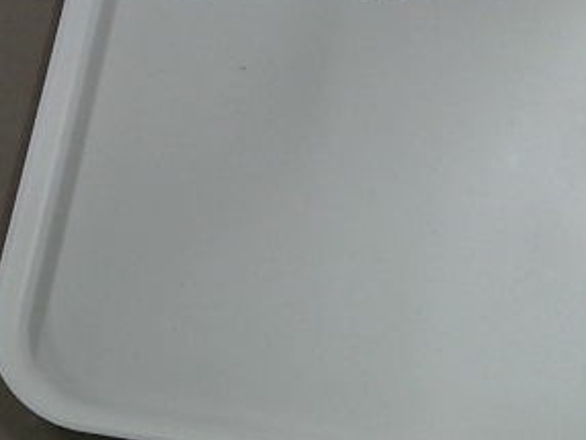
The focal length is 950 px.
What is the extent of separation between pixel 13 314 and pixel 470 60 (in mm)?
172

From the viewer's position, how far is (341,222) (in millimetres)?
305

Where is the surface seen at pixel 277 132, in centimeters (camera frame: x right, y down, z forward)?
(-0.5, -2.9, 31.5)

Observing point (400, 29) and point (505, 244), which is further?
point (400, 29)

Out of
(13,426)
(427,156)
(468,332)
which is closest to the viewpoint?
(13,426)

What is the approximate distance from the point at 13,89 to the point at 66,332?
8.8 cm

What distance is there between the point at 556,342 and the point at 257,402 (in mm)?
91

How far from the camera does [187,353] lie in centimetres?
28.3

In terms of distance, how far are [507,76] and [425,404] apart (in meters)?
0.115

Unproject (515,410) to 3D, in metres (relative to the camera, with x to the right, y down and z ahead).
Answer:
(0.064, 0.056, 0.286)

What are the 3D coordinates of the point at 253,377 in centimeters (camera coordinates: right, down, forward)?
(-1.2, 4.7, 28.2)

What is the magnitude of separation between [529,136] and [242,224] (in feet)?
0.318

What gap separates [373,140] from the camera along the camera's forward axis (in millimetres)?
317

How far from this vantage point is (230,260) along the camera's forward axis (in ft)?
0.971

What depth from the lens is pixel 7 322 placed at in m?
0.276

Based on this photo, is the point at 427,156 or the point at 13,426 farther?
the point at 427,156

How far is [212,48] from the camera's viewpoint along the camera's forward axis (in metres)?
0.325

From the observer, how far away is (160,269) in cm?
29.3

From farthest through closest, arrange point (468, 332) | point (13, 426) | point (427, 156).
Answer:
point (427, 156)
point (468, 332)
point (13, 426)

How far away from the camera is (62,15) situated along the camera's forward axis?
0.320m

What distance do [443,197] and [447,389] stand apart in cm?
6.2

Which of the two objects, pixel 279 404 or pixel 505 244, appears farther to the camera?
pixel 505 244

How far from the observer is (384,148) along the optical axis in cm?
31.6
